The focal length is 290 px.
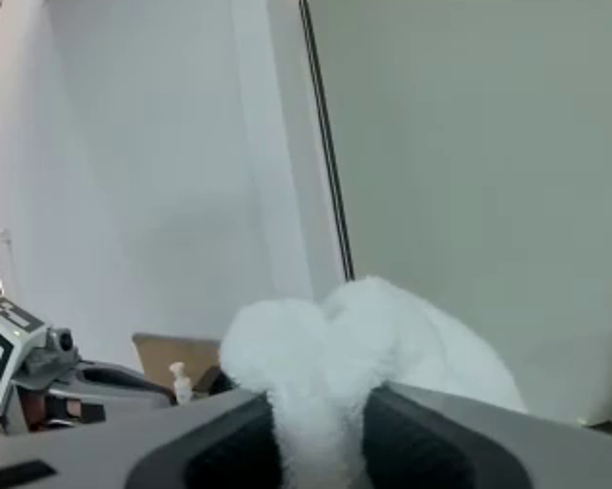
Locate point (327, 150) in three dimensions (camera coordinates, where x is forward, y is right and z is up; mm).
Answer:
(765, 56, 257)

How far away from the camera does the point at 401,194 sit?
2.331 ft

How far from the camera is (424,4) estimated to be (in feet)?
1.923

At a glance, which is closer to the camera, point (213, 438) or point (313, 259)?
point (213, 438)

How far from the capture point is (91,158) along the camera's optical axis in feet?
2.991

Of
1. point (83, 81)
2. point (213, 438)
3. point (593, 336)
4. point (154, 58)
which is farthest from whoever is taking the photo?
point (83, 81)

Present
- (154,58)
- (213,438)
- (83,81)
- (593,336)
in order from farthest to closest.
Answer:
(83,81), (154,58), (593,336), (213,438)

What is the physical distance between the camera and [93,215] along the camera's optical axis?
946 millimetres

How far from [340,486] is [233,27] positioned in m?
0.851

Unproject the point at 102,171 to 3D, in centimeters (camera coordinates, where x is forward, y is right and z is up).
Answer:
(89.0, -70.9, 24.8)

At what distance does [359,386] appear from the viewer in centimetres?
9.5

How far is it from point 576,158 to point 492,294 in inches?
16.13

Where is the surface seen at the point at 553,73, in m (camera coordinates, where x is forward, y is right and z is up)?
(0.501, 0.599, 0.422)

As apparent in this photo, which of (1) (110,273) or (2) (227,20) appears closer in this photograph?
(2) (227,20)

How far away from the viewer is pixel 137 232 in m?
0.852

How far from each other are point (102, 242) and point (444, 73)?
1198mm

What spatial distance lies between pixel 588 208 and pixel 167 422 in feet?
2.866

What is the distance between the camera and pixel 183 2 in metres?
0.670

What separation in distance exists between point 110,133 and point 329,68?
742mm

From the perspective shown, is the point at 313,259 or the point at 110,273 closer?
the point at 313,259

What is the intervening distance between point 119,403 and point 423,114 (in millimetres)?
779

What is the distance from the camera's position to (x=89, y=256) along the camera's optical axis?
0.995 m

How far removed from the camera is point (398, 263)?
2.454 feet
